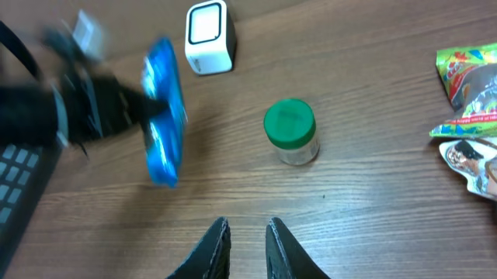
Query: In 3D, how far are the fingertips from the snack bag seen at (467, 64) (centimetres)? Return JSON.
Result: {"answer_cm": 38.3}
